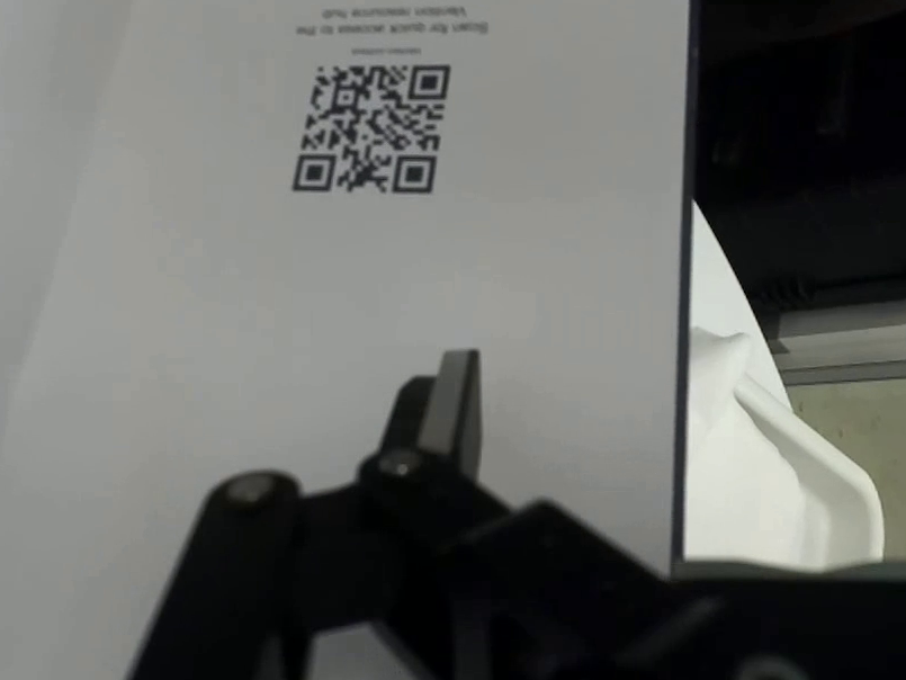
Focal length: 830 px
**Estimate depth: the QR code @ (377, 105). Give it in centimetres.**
about 20.5 centimetres

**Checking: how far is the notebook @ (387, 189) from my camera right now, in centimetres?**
about 19.8 centimetres

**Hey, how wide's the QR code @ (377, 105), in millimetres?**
about 34 millimetres

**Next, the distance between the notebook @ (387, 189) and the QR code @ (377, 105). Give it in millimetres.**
about 23 millimetres

